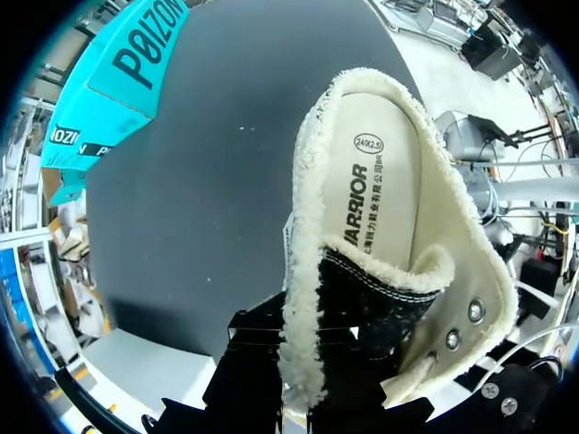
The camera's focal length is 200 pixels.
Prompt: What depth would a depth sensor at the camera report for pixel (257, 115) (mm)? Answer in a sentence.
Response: The z-distance from the camera to pixel (257, 115) is 218 mm.

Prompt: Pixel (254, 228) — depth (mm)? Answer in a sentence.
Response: The distance between the camera and pixel (254, 228) comes out to 222 mm.

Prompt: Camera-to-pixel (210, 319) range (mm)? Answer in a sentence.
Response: From the lens, pixel (210, 319) is about 232 mm away.

